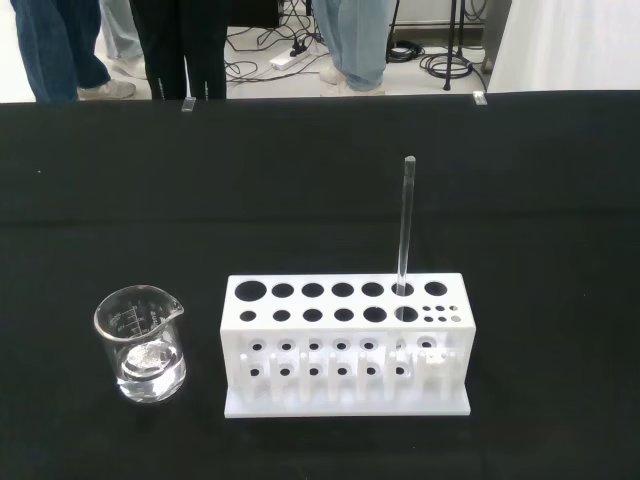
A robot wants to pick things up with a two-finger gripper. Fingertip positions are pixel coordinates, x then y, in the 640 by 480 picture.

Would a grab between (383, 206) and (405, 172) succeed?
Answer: Yes

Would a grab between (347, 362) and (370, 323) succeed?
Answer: No

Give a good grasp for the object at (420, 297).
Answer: [[387, 201], [394, 178]]

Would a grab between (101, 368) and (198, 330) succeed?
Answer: Yes

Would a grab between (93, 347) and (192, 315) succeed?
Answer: Yes

